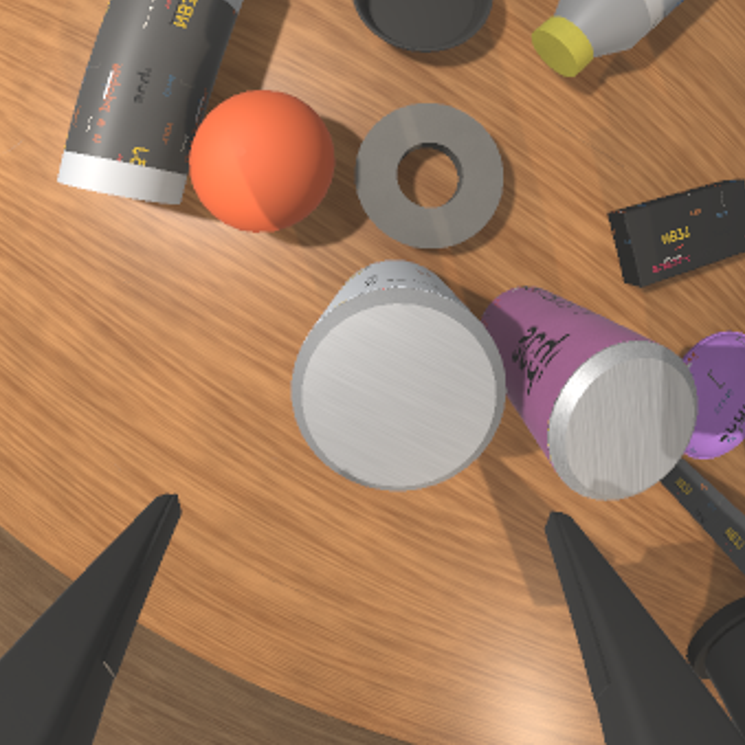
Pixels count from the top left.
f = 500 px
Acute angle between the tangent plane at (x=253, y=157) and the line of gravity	81 deg
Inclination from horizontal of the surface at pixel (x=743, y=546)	90 deg
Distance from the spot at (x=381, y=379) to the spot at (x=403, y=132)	136 mm
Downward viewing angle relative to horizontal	73 deg
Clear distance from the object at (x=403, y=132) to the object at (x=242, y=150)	11 mm
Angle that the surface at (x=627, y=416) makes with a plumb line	90 deg
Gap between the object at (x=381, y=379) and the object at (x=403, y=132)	8 mm
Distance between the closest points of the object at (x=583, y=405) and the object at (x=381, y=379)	11 mm
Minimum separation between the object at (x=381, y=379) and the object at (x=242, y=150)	36 mm
